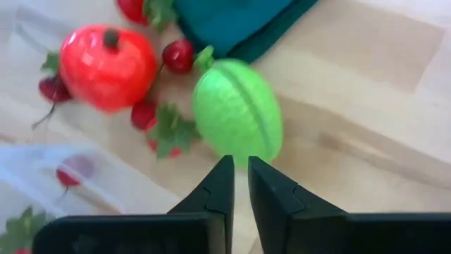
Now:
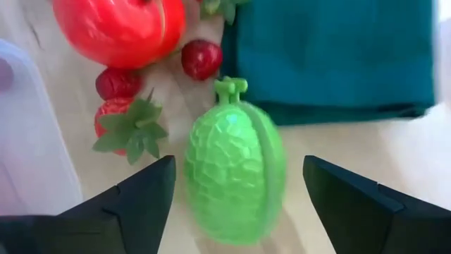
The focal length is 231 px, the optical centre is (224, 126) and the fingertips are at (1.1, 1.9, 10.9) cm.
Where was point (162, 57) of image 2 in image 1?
[154, 75]
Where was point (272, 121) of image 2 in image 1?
[243, 62]
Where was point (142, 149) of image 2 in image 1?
[188, 140]
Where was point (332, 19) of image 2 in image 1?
out of view
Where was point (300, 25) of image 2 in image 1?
out of view
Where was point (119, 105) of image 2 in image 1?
[153, 121]
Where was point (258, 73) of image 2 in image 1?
[216, 33]
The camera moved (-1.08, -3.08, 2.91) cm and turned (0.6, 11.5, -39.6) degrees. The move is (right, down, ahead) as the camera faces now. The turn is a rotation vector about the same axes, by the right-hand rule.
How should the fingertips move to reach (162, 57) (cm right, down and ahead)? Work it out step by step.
Match in image 1: (154, 75)
Lens distortion: small
Corrected for the turn = (154, 75) rotated by (-0.6, -11.5, 39.6) degrees = (156, 23)
Shift in y = 23 - 57 = -34 px
Pixels from centre = 23 - 126 = -103 px
Depth = (focal length * move down - pixels from centre * move ahead) / shift = (231 * (-3.08) - (-103) * 2.91) / (-34) = (-711.48 - (-299.73)) / (-34) = -411.75 / (-34) = 12.1 cm
Right of the camera = (x - centre x) * depth / focal length = (162 - 224) * 12.1 / 231 = -3.2 cm
Down from the camera = (y - centre y) * depth / focal length = (57 - 126) * 12.1 / 231 = -3.6 cm
Offset = (right, down, depth) - fingertips = (-3.2, -3.6, 12.1) - (1.1, 1.9, 10.9) = (-4.3, -5.5, 1.2) cm
Between the fingers? no
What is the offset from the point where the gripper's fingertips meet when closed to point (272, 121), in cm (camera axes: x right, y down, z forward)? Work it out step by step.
Match in image 1: (243, 62)
Lens distortion: small
Corrected for the turn = (243, 62) rotated by (-0.6, -11.5, 39.6) degrees = (235, 76)
Shift in y = 76 - 121 = -45 px
Pixels from centre = 76 - 126 = -50 px
Depth = (focal length * move down - pixels from centre * move ahead) / shift = (231 * (-3.08) - (-50) * 2.91) / (-45) = (-711.48 - (-145.5)) / (-45) = -565.98 / (-45) = 12.6 cm
Right of the camera = (x - centre x) * depth / focal length = (272 - 224) * 12.6 / 231 = 2.6 cm
Down from the camera = (y - centre y) * depth / focal length = (121 - 126) * 12.6 / 231 = -0.3 cm
Offset = (right, down, depth) - fingertips = (2.6, -0.3, 12.6) - (1.1, 1.9, 10.9) = (1.5, -2.2, 1.7) cm
Between the fingers? no
